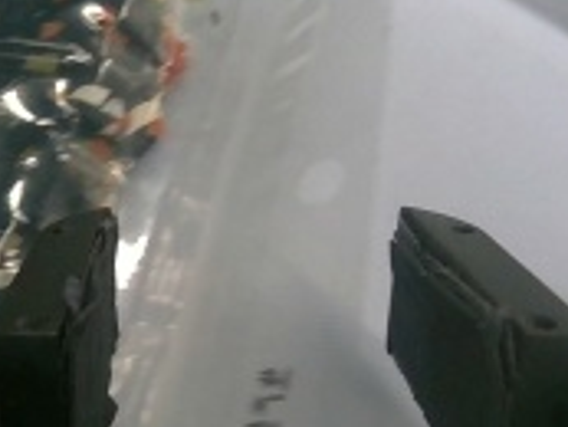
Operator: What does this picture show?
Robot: Two dark gripper fingers frame a blurry view of clear, shiny plastic lying on a pale surface, with a dark, multicoloured, glossy area at the upper left.
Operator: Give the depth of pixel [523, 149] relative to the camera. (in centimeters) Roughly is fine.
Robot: About 15 cm
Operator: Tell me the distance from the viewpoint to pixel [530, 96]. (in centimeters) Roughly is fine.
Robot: About 16 cm
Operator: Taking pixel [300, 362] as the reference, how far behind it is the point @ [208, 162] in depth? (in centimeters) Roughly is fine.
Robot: About 2 cm
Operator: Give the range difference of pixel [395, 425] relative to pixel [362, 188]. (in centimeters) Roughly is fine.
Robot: About -2 cm
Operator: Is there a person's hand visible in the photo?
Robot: No, there is no hand in view.
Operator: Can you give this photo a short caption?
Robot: A robot gripper's view of translucent plastic on a pale surface.
